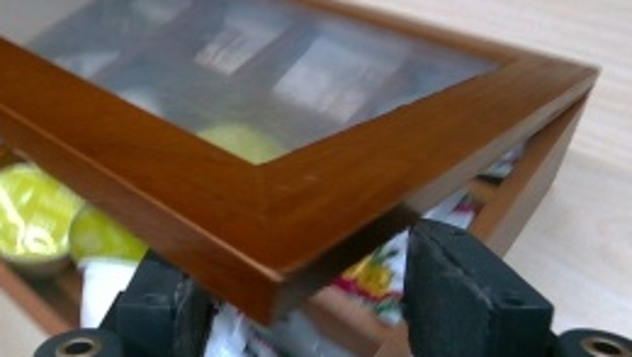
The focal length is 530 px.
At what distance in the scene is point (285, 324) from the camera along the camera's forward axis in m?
0.173

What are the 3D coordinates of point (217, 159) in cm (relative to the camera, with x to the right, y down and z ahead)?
(-1.7, -0.3, 9.1)

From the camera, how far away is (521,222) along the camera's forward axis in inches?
8.67

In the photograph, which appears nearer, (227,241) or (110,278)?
(227,241)

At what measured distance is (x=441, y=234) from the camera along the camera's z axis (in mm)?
90

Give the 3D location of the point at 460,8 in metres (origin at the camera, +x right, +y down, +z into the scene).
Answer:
(0.091, -0.108, 0.358)

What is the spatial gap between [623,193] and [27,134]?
0.246 m

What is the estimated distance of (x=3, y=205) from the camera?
0.700 ft

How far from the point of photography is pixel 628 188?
0.820ft

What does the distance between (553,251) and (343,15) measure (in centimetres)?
14.0

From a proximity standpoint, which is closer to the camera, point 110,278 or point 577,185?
point 110,278

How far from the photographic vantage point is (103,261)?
0.178 metres

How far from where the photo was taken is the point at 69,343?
6.5 centimetres

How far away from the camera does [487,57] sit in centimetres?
22.2

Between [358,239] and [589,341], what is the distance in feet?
0.108

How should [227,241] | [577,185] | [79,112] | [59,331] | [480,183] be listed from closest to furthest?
[227,241]
[79,112]
[59,331]
[480,183]
[577,185]

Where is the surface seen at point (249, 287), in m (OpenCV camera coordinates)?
(-0.009, 0.015, 0.069)

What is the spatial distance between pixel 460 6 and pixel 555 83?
0.183 meters

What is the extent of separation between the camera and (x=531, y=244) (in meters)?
0.233

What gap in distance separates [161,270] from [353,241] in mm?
29

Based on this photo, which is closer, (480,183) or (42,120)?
(42,120)

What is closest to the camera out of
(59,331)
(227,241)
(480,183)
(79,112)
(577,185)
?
(227,241)

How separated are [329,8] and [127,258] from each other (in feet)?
0.515
